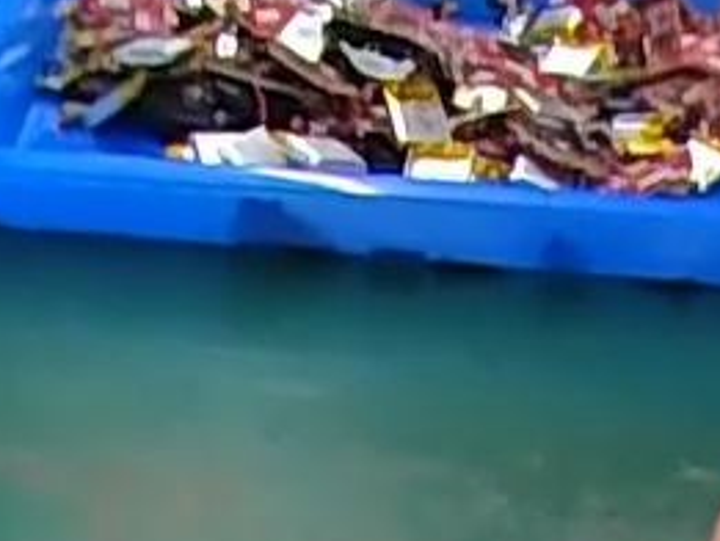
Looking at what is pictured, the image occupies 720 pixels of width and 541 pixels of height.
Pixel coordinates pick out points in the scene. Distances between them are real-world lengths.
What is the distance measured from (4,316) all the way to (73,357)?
2.9 centimetres

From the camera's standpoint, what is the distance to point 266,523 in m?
0.34

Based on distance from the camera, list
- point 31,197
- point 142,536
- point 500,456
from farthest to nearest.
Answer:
1. point 31,197
2. point 500,456
3. point 142,536

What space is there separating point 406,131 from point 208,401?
0.447ft

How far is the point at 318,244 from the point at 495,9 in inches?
7.15

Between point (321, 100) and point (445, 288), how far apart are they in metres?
0.07

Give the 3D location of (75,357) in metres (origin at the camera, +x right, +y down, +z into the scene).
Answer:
(-0.066, 0.020, 0.393)

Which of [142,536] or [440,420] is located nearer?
[142,536]

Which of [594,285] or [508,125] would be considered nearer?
[594,285]

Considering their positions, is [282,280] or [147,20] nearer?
[282,280]

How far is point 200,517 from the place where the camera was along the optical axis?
33.7 centimetres

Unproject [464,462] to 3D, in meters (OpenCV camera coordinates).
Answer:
(0.023, 0.042, 0.371)

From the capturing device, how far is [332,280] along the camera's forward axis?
44.4 cm

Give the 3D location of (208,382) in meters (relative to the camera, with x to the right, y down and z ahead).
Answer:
(-0.035, 0.026, 0.391)

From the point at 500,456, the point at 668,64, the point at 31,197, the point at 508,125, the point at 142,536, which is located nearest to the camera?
the point at 142,536

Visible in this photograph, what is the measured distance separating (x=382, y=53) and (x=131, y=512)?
0.766 feet

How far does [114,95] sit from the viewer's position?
496 millimetres

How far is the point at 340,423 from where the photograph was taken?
37.6 centimetres

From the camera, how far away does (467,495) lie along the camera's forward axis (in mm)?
358

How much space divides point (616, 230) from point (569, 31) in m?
0.18

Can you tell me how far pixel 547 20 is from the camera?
599mm

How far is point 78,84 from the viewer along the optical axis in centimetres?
52.2

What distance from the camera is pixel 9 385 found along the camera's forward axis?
1.239ft
